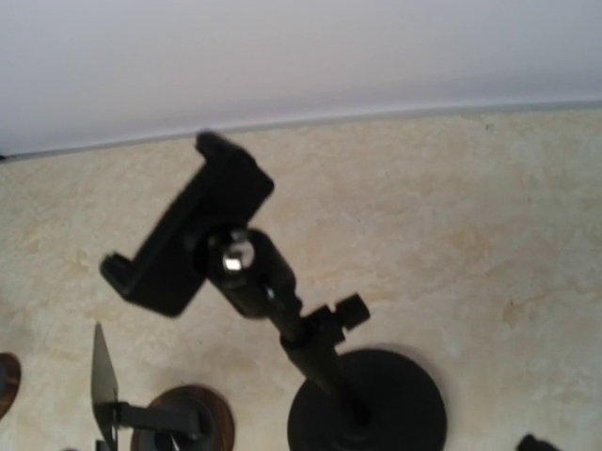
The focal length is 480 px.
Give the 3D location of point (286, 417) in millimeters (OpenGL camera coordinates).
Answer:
(-7, -145, -348)

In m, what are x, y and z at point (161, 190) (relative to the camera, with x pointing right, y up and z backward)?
(-0.168, 0.045, -0.586)

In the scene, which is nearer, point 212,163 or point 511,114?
point 212,163

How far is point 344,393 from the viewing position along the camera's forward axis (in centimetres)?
26.3

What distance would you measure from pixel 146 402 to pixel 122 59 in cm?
44.1

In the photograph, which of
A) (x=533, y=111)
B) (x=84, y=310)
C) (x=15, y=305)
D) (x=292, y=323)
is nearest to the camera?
(x=292, y=323)

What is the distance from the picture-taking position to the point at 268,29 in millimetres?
513

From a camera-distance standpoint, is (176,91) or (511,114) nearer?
(511,114)

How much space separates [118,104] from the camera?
674 mm

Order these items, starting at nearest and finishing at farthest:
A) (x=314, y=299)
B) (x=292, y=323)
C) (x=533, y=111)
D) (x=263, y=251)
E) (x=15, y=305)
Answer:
(x=263, y=251) → (x=292, y=323) → (x=314, y=299) → (x=533, y=111) → (x=15, y=305)

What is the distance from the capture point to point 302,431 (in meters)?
0.321

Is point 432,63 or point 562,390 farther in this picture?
point 432,63

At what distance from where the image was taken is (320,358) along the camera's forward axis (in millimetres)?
221

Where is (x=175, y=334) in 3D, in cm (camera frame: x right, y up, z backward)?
(-11.3, -10.0, -43.4)

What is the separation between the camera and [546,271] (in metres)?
0.350

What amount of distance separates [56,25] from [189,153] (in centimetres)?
25.5

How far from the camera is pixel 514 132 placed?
0.453 meters

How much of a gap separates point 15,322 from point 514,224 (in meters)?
0.555

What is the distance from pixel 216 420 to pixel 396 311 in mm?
165

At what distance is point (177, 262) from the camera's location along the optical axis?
18.0 cm

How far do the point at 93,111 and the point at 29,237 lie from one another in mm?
216

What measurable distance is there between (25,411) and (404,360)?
0.379 m

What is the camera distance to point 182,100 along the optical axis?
0.636m
